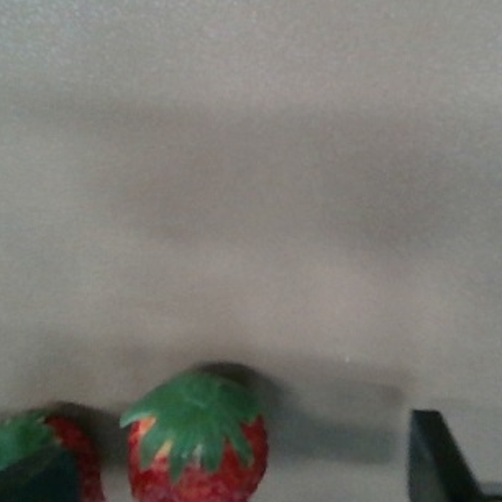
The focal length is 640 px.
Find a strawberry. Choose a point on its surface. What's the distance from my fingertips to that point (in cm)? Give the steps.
Where the fingertips would meet: pixel (246, 428), depth: about 16.4 cm
Strawberry: pixel (197, 448), depth: about 13.1 cm
Ahead = object depth - fingertip depth = 13.1 - 16.4 = -3.3 cm
Right of the fingertips: about -0.8 cm
Down from the fingertips: about -0.8 cm
Straight-line distance = sqrt(ahead^2 + right^2 + down^2) = sqrt((-3.3)^2 + (-0.8)^2 + (-0.8)^2) = 3.5 cm
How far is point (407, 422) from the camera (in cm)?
15.5
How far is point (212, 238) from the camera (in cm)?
14.4
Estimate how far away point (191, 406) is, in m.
0.135
